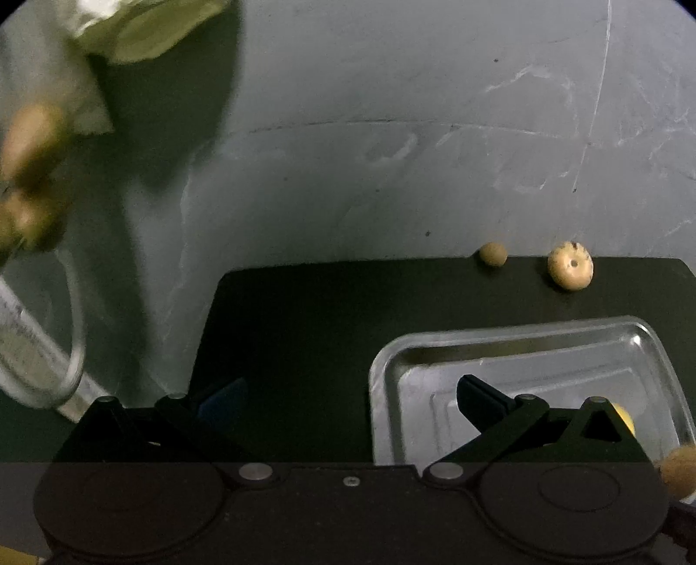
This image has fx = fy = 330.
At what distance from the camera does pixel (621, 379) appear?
Along the camera's viewing axis, pixel (621, 379) is 213 millimeters out.
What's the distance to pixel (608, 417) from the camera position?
Looking through the camera, pixel (608, 417) is about 71 millimeters away.
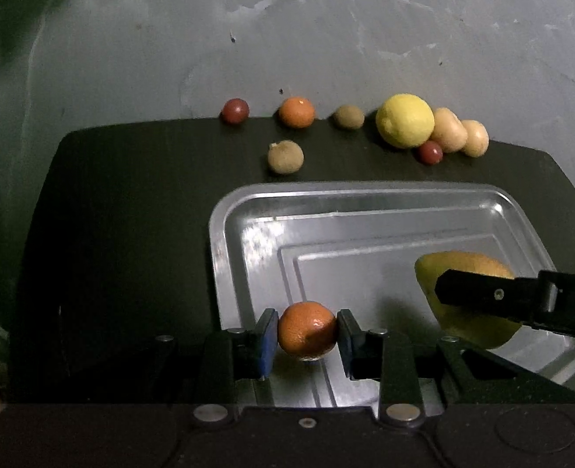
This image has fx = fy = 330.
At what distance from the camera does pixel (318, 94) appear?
Along the camera's viewing axis, pixel (318, 94) is 292 millimeters out.
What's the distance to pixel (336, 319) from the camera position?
Looking through the camera, pixel (336, 319) is about 148 millimeters away.
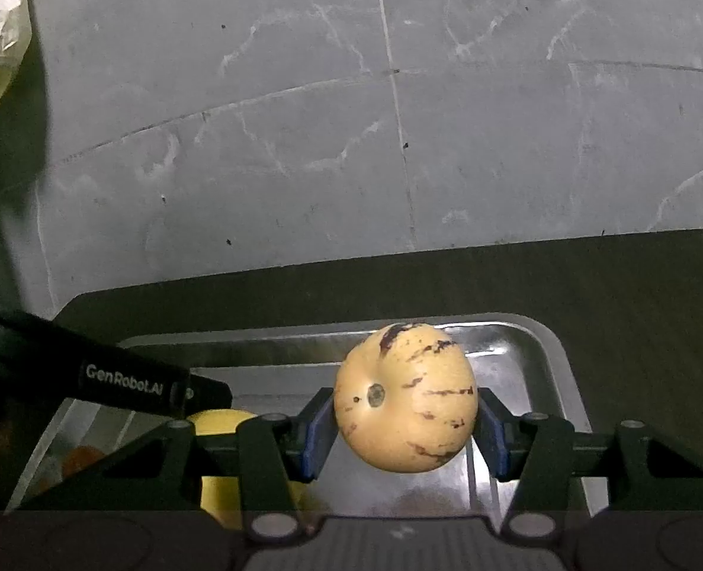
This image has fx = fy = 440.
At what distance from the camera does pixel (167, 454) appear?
Along the camera's viewing axis, pixel (167, 454) is 80 millimeters out.
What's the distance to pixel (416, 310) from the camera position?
Looking through the camera, pixel (416, 310) is about 298 millimeters away.
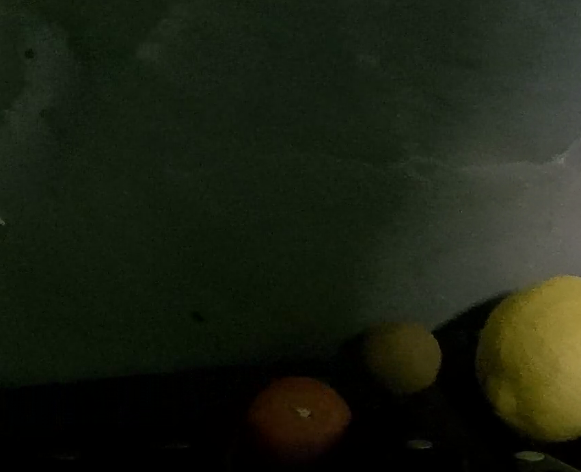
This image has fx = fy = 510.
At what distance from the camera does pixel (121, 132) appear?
Along the camera's viewing axis, pixel (121, 132) is 113 millimeters out.
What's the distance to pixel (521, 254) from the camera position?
Looking through the camera, pixel (521, 254) is about 164 millimeters away.
